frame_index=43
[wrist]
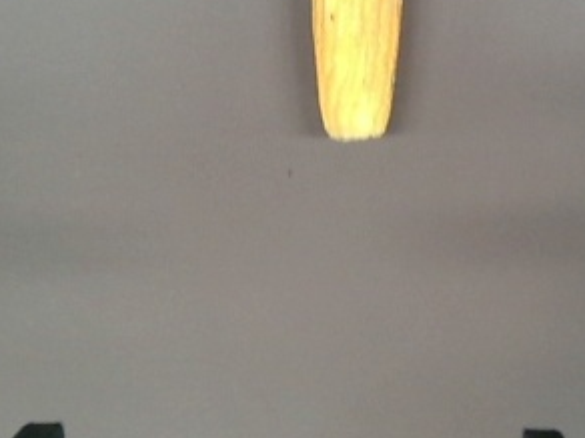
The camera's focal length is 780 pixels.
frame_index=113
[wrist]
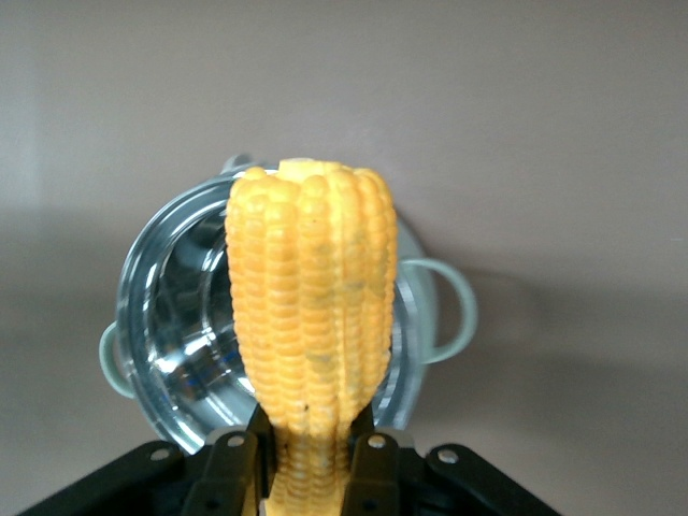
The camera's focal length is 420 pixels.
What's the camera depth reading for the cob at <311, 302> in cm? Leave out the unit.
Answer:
11.1
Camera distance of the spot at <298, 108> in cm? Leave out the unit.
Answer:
40.2
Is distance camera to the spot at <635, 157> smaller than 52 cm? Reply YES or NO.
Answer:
YES.
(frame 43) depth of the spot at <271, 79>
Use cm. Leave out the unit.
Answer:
46.5
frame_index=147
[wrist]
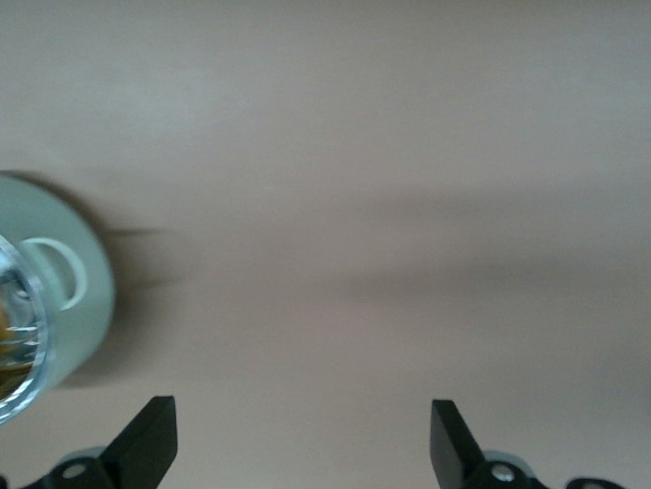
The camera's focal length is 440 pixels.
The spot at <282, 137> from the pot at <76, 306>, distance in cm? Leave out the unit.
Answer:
26.9
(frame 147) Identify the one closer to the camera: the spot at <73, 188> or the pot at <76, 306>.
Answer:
pot at <76, 306>
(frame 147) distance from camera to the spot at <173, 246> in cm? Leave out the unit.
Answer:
51.6
